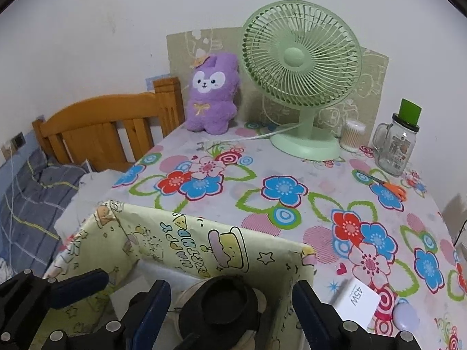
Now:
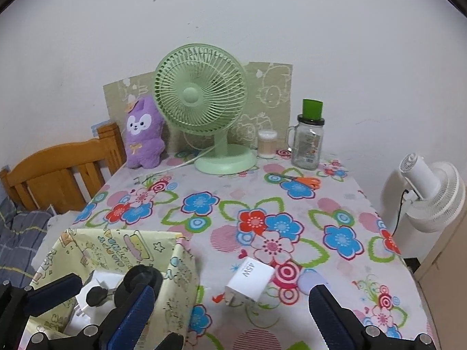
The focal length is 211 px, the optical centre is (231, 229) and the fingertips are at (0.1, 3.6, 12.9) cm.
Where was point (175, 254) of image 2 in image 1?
[305, 277]
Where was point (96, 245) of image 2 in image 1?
[154, 233]
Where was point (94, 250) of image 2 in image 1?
[148, 238]
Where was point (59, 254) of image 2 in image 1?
[92, 238]
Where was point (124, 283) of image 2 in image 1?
[199, 303]
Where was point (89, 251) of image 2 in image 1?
[139, 236]
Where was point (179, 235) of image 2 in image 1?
[308, 250]
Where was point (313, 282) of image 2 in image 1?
[407, 317]
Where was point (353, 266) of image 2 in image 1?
[436, 300]
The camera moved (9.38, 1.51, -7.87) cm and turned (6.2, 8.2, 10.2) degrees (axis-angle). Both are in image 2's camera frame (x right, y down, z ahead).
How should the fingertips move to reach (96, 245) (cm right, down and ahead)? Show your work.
Same point in image 1: (154, 233)
Lens distortion: too large to triangulate
Depth by eye ≈ 24.8 cm
Right of the camera ≈ -18.5 cm
Down from the camera ≈ 2.3 cm
From the fingertips = (right, down, depth) − fingertips = (-18.5, 2.3, 24.8) − (0.1, 3.6, 12.9) = (-18.6, -1.3, 11.9) cm
If I closed now, would that point be between the fingertips? no
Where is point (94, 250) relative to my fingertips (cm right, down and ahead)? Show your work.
Same point in image 1: (148, 238)
Lens distortion: too large to triangulate
Depth by eye ≈ 25.7 cm
Right of the camera ≈ -19.6 cm
Down from the camera ≈ 3.1 cm
From the fingertips = (right, down, depth) − fingertips = (-19.6, 3.1, 25.7) − (0.1, 3.6, 12.9) = (-19.7, -0.5, 12.8) cm
If I closed now, would that point be between the fingertips? no
